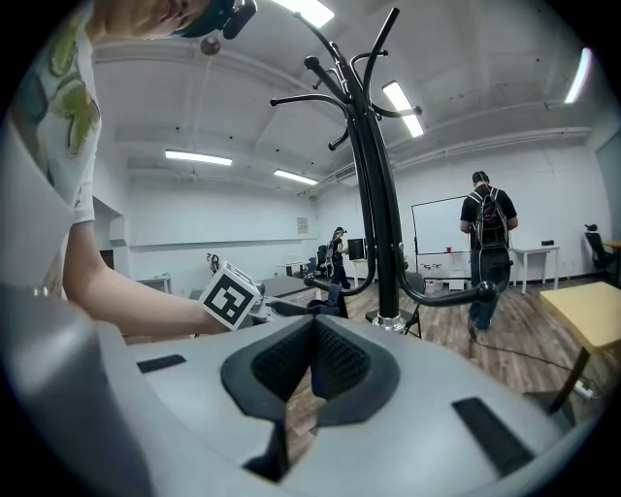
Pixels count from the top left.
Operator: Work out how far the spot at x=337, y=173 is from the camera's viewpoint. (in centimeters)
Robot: Approx. 354 centimeters
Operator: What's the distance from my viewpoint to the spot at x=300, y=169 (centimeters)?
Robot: Approx. 371 centimeters
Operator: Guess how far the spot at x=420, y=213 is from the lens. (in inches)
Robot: Approx. 85 inches
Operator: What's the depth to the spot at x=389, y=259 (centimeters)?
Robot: Approx. 19 centimeters
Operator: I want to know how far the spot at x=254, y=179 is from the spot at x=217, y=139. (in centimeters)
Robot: Approx. 144 centimeters
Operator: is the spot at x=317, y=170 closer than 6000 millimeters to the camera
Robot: Yes
